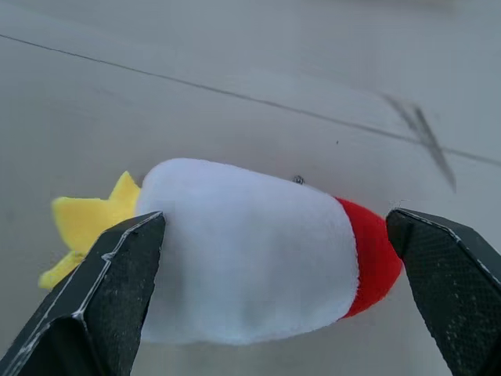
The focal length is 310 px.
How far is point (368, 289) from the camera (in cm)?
11.2
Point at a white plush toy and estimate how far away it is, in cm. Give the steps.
Position in the image: (251, 259)
Edges: (208, 341), (238, 168)
Apparent span = sqrt((238 - 208)**2 + (341 - 168)**2) = 176 px
True span ~ 5.7 cm
Depth = focal length * true span / apparent span = 310 * 5.7 / 176 = 10.0 cm
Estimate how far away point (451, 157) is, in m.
0.162
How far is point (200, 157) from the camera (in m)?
0.144
